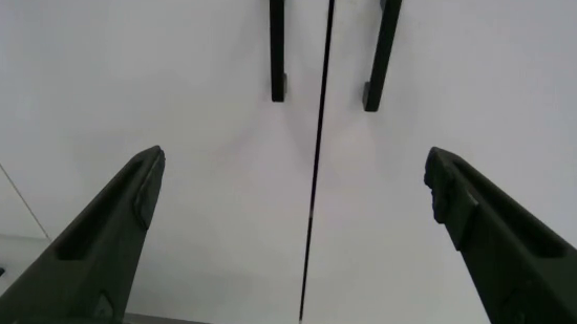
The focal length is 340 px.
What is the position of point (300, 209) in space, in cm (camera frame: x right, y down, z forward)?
(1.2, 5.2, 37.8)

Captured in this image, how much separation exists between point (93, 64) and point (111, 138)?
0.08 meters

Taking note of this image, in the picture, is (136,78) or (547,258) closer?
(547,258)

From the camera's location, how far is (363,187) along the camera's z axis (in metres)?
0.35

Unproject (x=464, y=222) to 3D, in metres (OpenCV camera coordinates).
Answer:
(0.050, 0.017, 0.099)

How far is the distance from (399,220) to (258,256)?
18.5 cm

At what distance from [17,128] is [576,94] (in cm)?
51.9

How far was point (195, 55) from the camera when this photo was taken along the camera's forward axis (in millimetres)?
275

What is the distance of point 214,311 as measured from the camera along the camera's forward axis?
22.47 inches

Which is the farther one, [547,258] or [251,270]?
[251,270]

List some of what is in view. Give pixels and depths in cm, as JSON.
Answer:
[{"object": "cabinet doors", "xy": [201, 133], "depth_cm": 32.6}]

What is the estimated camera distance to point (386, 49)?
234mm

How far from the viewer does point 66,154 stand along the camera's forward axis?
1.215ft

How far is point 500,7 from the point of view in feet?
0.77

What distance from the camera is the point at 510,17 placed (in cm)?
23.8

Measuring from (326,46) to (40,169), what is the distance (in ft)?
1.19

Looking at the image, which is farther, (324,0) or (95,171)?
(95,171)

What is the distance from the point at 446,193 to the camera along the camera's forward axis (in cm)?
11.1
